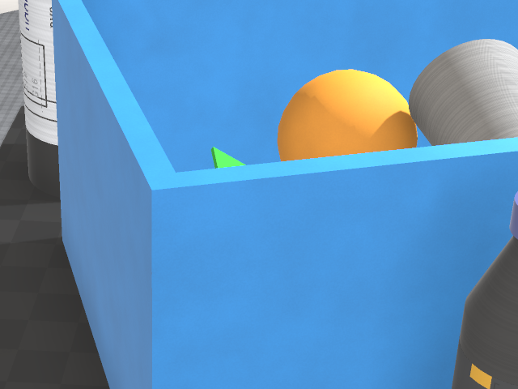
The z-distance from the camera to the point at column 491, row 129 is 562 millimetres.
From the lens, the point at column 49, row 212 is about 759 millimetres away.
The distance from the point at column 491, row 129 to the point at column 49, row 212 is 328 millimetres.
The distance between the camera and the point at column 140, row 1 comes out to 656 millimetres.
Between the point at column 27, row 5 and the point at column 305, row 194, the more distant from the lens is the point at column 27, row 5.
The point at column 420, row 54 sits 732 millimetres from the camera.
